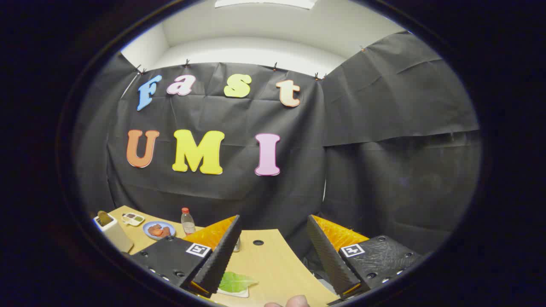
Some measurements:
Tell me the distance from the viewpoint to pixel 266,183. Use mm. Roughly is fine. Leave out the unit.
899
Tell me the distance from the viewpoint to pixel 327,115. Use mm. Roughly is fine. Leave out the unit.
942
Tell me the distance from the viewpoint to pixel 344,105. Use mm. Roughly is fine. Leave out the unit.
769
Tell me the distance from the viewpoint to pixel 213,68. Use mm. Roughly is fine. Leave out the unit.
829
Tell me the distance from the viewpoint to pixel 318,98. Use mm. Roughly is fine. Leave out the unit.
989
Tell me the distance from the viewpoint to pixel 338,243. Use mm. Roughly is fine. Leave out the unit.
76
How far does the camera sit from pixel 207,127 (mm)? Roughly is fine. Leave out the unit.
819
